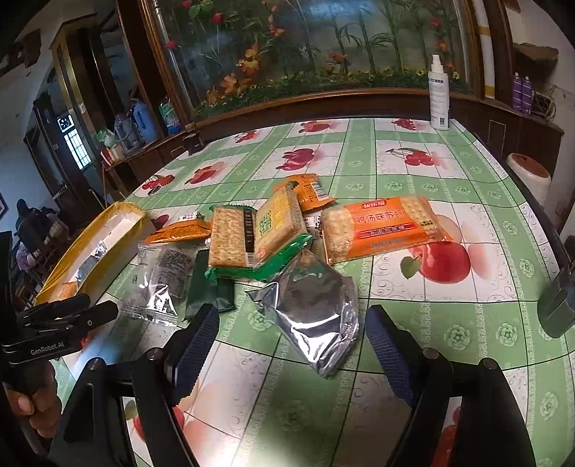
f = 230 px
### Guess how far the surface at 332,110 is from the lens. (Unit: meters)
I'd estimate 1.061m.

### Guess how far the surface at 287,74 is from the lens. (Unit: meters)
I'd estimate 1.060m.

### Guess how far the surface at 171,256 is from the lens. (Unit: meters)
I'd estimate 0.219m.

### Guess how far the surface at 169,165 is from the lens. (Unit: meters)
I'd estimate 0.600m.

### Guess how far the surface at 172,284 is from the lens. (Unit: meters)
I'd estimate 0.199m.

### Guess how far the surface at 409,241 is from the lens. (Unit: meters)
I'd estimate 0.183m.

